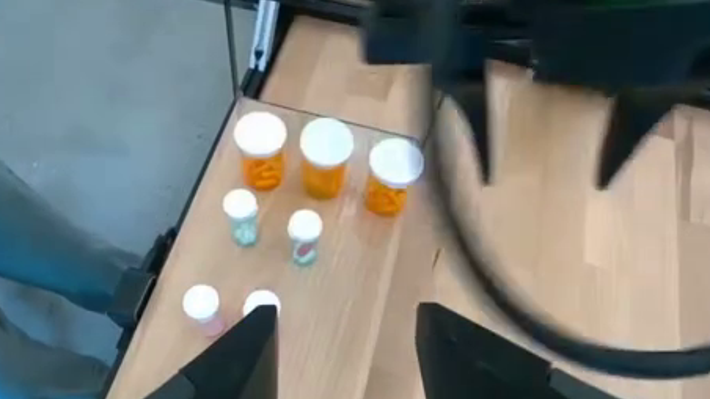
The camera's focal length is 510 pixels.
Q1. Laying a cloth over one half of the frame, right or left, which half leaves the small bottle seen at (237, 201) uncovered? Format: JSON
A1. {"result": "right"}

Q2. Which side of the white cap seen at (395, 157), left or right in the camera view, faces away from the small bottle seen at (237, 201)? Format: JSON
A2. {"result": "right"}

